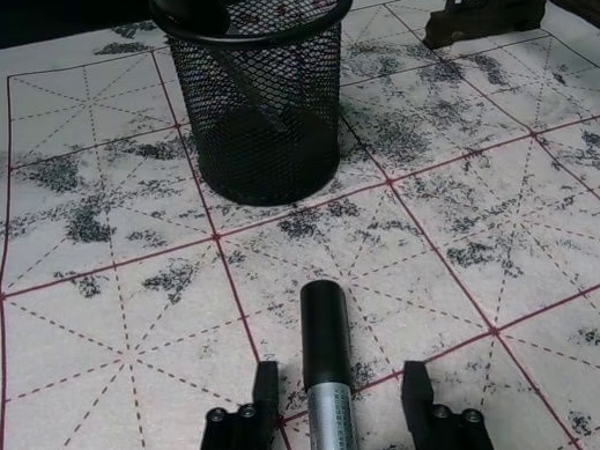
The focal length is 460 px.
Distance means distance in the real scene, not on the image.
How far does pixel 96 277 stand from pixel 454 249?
0.580 feet

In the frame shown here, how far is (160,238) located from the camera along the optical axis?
0.238 meters

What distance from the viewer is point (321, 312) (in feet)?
0.611

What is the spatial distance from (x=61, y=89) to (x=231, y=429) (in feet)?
0.951

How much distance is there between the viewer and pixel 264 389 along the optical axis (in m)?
0.151

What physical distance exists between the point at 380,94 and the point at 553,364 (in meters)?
0.202

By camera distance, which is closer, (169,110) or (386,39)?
(169,110)

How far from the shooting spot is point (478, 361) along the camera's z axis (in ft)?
0.614

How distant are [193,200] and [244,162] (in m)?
0.044

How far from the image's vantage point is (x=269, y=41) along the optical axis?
17.6cm

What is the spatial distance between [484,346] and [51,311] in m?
0.196

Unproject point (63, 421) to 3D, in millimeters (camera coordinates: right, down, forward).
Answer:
(-93, 77, 180)

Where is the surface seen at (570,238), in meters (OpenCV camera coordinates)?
(0.138, 0.007, 0.226)

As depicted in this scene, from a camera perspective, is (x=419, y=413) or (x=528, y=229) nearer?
(x=419, y=413)

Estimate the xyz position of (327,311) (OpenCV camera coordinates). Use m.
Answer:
(0.011, 0.036, 0.186)

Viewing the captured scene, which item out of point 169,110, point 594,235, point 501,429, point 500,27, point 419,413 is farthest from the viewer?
point 500,27

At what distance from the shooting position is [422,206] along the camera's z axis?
0.801ft

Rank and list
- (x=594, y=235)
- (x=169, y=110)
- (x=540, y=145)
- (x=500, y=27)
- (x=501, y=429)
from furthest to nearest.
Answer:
(x=500, y=27) → (x=169, y=110) → (x=540, y=145) → (x=594, y=235) → (x=501, y=429)

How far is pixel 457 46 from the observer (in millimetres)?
349

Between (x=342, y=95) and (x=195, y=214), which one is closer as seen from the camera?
(x=195, y=214)

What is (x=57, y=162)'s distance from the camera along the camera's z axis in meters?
0.280

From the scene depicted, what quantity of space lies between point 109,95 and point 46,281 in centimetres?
15.5

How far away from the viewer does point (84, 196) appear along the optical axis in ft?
0.855
